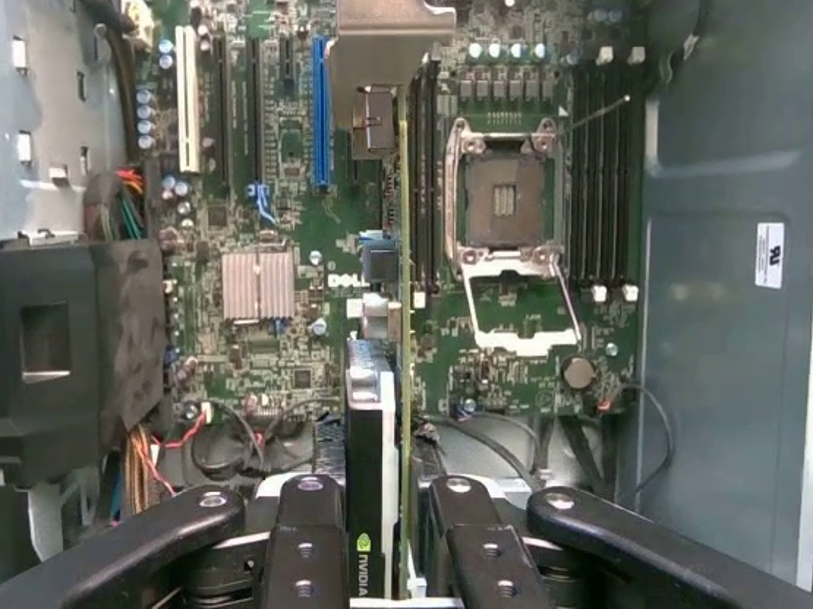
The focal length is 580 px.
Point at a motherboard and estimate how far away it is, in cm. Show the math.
Position in the image: (274, 205)
Opposite edges: (146, 179), (638, 172)
Size in the image = √((638 − 146)² + (179 − 172)²) = 492 px
Physical size ≈ 31.0 cm
Depth = focal length × physical size ÷ size in the image = 580 × 31.0 ÷ 492 = 36.5 cm
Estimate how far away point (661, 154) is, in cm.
35.7
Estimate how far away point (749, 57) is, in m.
0.278
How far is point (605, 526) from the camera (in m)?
0.091
